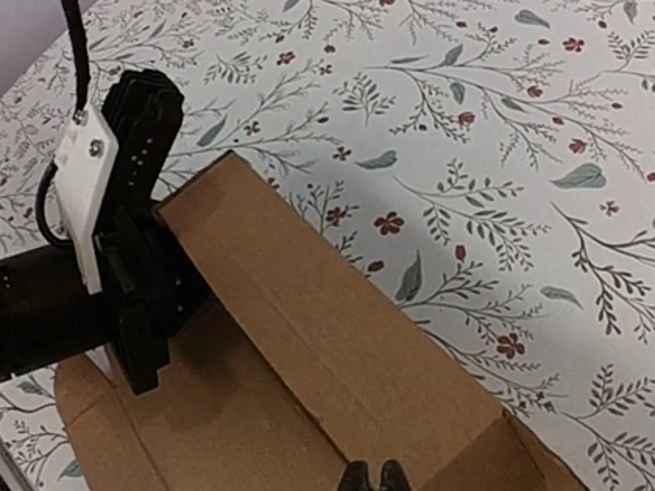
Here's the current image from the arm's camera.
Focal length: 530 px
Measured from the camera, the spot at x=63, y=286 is 8.8 in away.
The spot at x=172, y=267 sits 9.6 in from the camera.
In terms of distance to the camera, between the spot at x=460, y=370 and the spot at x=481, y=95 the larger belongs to the spot at x=481, y=95.
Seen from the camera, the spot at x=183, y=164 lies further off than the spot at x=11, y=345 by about 7.6 in.
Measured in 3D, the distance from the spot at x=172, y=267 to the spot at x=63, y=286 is 2.1 in.
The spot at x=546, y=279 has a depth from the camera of 10.7 in.
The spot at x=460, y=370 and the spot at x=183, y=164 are 11.7 in apart.
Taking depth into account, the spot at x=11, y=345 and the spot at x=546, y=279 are 10.6 in apart.
